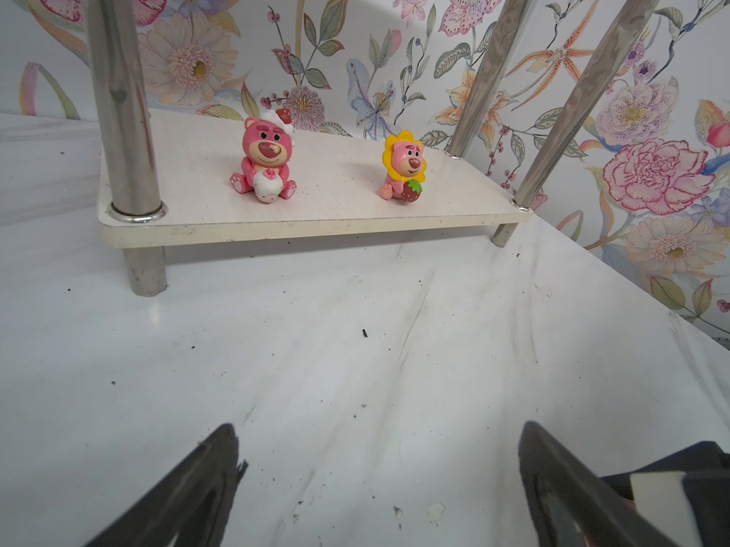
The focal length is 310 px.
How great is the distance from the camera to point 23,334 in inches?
7.86

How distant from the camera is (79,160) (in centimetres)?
33.7

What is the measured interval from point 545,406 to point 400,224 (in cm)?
20.9

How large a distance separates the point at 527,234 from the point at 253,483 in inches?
21.83

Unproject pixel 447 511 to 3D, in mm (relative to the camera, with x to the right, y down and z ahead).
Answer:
(52, 137, 192)

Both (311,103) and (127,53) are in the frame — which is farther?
(311,103)

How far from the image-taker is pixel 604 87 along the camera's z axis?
1.163 feet

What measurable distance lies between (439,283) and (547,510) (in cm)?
29.3

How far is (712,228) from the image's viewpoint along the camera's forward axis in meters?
0.502

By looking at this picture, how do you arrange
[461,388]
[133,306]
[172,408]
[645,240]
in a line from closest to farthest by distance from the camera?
1. [172,408]
2. [133,306]
3. [461,388]
4. [645,240]

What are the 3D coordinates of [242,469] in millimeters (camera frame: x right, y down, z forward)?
(-68, 102, 180)

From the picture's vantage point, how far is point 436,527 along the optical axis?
0.606ft

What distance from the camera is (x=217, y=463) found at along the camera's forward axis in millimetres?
86

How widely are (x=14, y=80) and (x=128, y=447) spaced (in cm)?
46.6

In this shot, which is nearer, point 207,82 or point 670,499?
point 670,499

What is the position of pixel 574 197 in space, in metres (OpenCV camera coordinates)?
(0.470, -0.159, 0.663)

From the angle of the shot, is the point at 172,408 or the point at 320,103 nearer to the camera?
the point at 172,408

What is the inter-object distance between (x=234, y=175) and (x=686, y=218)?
0.739 m

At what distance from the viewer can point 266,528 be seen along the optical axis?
16.4 centimetres

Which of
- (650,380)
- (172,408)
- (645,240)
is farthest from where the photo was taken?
(645,240)

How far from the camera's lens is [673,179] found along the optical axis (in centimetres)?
53.2

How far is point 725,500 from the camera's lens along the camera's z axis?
95 mm

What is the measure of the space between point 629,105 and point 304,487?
0.786m
